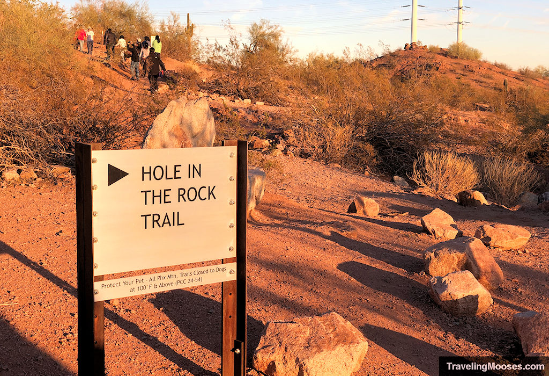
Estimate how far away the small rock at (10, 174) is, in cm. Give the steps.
Edge pixels: (1, 176), (19, 174)
Real span ≈ 28.7 cm
Span in the image = sqrt((19 - 1)^2 + (176 - 174)^2) = 18 px
Focal length ≈ 500 px
Depth = focal length * real span / span in the image = 500 * 28.7 / 18 = 797.2 cm
